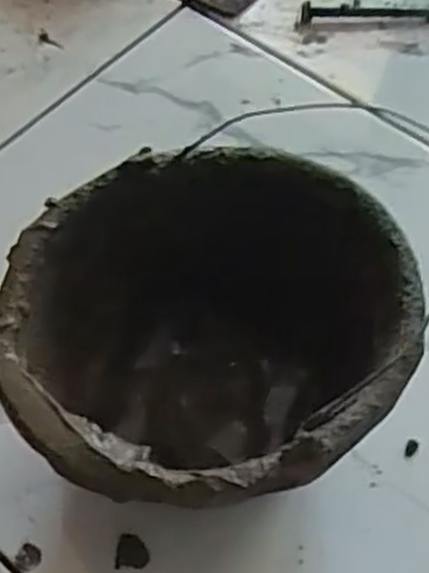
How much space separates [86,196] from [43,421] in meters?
0.142

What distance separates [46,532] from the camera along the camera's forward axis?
1.720ft

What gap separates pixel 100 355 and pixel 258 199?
0.153m

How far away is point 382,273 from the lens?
53.2 centimetres

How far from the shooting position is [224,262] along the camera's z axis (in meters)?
0.529

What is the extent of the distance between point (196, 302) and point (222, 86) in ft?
0.991

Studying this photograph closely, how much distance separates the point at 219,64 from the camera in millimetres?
782

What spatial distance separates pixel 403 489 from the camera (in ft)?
1.819

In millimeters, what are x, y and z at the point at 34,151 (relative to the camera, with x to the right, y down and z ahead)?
(-165, -122, 722)

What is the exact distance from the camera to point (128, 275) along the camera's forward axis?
0.522m

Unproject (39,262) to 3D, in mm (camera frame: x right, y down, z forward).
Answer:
(-104, -13, 462)

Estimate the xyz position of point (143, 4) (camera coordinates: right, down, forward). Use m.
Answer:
(-0.075, -0.290, 0.838)

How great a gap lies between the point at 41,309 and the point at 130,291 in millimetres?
78

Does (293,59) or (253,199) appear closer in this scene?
(253,199)

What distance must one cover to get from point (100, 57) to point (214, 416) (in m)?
0.397

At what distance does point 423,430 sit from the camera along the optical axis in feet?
1.891

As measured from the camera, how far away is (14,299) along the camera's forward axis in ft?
1.462

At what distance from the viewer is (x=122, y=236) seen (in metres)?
0.508

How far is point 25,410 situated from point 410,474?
0.955 ft
